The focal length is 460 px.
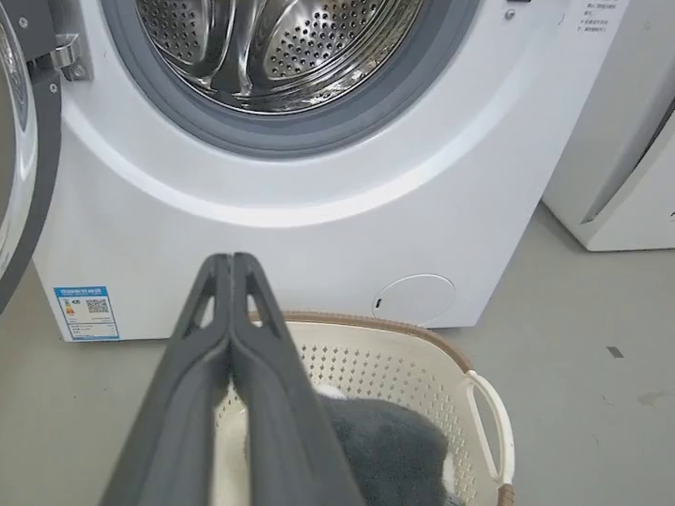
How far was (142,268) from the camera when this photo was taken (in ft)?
1.763

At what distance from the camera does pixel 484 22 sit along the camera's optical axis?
1.491 feet

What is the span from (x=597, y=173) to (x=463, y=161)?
0.499 m

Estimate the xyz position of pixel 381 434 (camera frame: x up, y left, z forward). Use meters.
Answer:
(-0.177, -0.040, 0.470)

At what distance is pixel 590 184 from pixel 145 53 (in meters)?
0.826

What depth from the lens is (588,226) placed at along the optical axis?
3.087 ft

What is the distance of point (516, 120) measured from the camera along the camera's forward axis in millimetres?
509

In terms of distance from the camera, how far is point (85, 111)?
0.415 metres

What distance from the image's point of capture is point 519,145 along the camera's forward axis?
0.531 m

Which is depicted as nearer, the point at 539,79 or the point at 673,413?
the point at 539,79

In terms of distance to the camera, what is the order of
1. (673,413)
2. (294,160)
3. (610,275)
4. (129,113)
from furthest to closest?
(610,275)
(673,413)
(294,160)
(129,113)

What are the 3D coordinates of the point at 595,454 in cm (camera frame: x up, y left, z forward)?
(-25.4, -31.8, 64.6)

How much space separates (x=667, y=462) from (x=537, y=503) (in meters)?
0.195

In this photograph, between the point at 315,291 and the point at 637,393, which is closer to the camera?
the point at 315,291

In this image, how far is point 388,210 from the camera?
55.6 cm

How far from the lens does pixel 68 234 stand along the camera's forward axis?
483 mm

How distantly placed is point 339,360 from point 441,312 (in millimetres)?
197

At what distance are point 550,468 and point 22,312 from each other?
2.574 ft

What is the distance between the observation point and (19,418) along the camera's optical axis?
540 mm

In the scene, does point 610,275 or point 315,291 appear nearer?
point 315,291

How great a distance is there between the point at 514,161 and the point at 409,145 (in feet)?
0.383

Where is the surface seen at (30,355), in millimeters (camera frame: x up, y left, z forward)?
(-156, 456, 612)

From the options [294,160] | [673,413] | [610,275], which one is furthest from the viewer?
[610,275]
